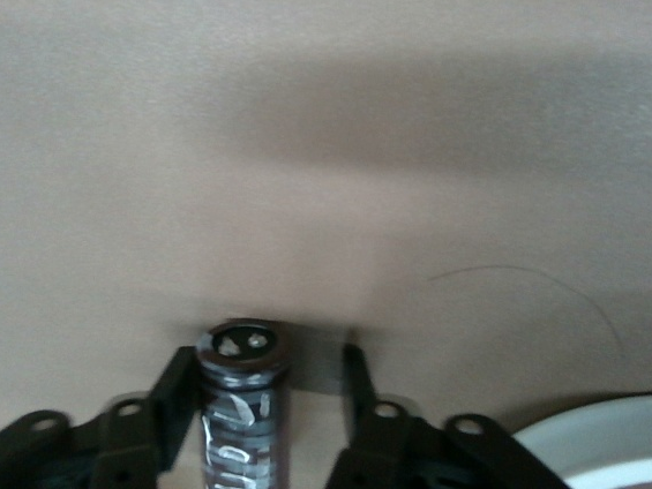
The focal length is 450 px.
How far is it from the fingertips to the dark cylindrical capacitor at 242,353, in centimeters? approx. 3.3 centimeters
